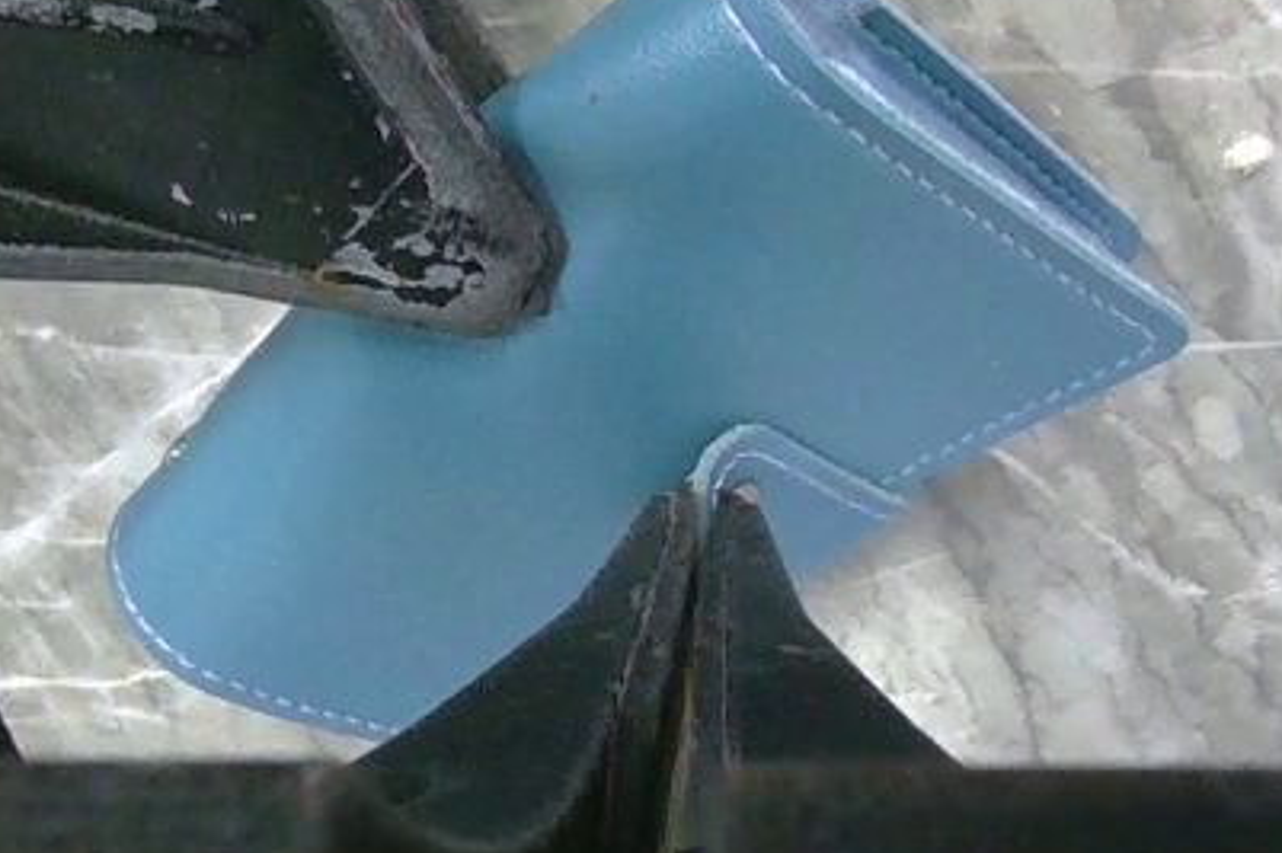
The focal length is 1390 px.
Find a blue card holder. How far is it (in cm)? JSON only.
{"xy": [848, 295], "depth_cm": 12.9}
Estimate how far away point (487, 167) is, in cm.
11.5
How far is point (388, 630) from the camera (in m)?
0.156
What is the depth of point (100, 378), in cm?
22.3
